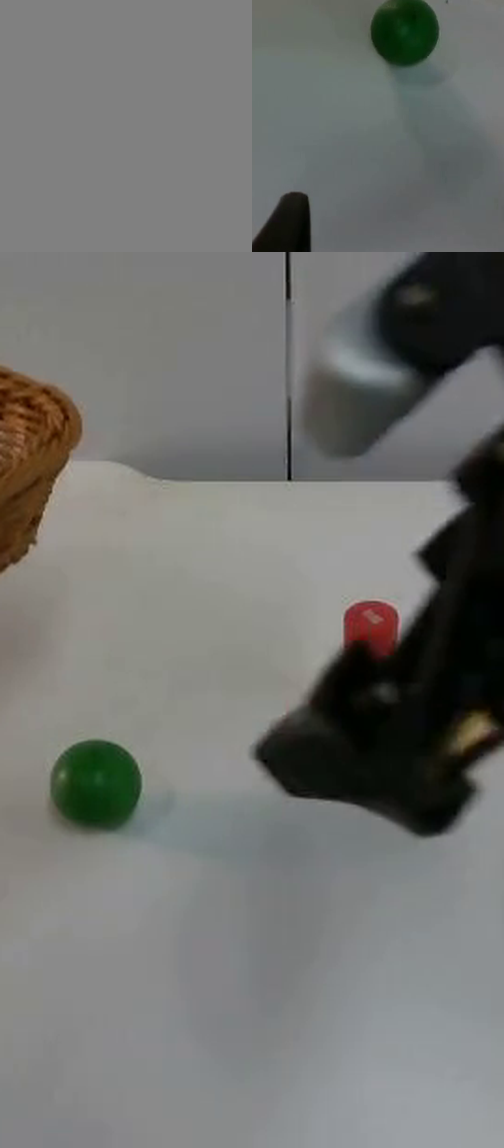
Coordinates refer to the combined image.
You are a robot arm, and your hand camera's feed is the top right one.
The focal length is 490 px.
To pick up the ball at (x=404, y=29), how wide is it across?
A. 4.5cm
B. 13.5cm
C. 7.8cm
A
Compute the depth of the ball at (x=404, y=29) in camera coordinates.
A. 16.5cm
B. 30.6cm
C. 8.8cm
B
